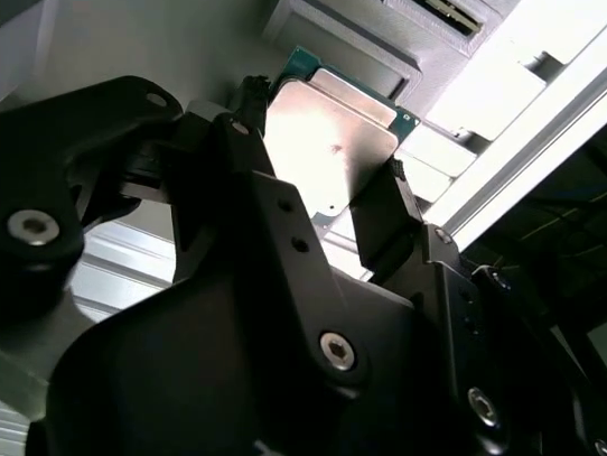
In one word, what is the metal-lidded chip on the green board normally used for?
Computing
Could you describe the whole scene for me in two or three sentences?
A black mechanical gripper with silver bolts fills much of the view, with a metal-topped chip on a green board between its fingertips. Behind it are grey moulded surfaces with recessed slots, along with bright white and silvery strips. The right side fades into a dark background.
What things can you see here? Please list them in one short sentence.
I can see a black robotic gripper, a computer processor with a metal lid, and some grey and white fixtures and rails.
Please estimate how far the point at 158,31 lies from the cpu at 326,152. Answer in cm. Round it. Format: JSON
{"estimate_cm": 8}
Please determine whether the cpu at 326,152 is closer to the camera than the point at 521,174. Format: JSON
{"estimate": true}
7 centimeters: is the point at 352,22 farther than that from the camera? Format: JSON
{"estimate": true}
